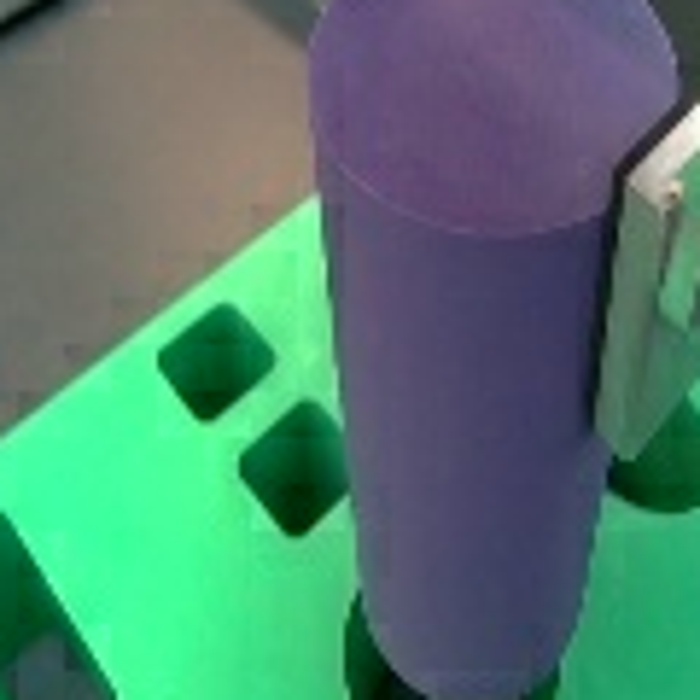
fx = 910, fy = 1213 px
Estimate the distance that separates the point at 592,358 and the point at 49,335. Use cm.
25.7 centimeters
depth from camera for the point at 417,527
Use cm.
15.0 centimeters
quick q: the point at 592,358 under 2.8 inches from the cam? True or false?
false
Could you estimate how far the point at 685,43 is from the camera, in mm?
324 millimeters
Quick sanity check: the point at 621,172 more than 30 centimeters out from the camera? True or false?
false
